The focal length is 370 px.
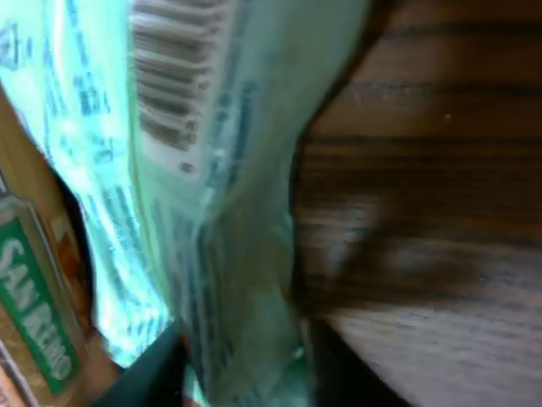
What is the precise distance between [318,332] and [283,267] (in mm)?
17

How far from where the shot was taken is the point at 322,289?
10.1 centimetres

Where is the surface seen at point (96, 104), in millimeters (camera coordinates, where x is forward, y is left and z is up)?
(75, 37, 21)

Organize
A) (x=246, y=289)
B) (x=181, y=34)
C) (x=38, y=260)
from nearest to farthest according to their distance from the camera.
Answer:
(x=181, y=34) < (x=246, y=289) < (x=38, y=260)

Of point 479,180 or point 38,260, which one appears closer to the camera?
point 479,180

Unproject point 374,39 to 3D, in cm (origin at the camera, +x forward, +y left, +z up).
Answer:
(6.8, -1.9, 3.0)

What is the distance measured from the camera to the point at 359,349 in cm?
10.6

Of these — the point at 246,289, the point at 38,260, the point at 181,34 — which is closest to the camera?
the point at 181,34

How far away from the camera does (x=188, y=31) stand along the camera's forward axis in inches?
2.35

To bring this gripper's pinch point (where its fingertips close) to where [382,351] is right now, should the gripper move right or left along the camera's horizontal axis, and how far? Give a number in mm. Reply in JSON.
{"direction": "right", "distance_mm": 36}

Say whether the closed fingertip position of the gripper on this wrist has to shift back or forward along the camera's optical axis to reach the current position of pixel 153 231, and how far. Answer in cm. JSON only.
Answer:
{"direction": "back", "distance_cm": 2.2}

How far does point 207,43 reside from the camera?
60mm

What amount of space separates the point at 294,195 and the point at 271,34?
0.039 metres

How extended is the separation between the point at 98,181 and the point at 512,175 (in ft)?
0.286

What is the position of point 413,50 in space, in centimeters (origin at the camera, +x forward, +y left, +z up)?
(6.7, -2.6, 2.8)

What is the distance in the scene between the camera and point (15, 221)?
9.5 centimetres

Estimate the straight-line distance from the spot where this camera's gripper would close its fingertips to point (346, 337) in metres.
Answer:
0.029

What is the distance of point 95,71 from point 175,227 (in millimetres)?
36

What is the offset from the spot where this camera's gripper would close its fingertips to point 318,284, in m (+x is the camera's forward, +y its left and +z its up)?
(0.005, -0.019, 0.013)

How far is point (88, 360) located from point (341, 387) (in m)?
0.108

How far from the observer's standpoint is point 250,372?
0.279 ft

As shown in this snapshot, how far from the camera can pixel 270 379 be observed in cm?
8.8

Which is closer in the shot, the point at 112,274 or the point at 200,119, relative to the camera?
the point at 200,119

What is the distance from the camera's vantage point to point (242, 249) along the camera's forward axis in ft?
0.255

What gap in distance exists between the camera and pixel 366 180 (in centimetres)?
8.2

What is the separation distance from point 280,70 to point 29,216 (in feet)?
0.271

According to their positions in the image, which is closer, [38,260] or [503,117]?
[503,117]
